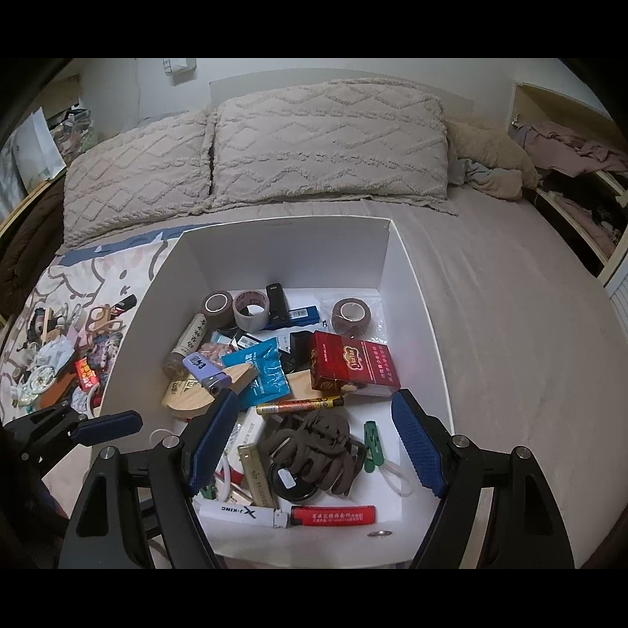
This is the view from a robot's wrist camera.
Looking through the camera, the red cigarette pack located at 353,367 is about 22.0 cm away.
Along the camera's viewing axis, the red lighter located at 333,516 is 17.2 cm out.
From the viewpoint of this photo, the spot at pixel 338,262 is 30.4 cm away.
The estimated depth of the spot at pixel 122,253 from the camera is 39.5 cm.
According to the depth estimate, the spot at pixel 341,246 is 28.3 cm from the camera.
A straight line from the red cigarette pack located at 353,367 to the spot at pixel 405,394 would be 11.7 cm long.
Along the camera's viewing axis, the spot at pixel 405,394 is 10.3 cm out.
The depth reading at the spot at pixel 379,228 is 25.6 cm.
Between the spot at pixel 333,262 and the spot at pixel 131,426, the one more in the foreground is the spot at pixel 131,426.
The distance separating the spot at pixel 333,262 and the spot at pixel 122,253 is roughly 47.3 cm.
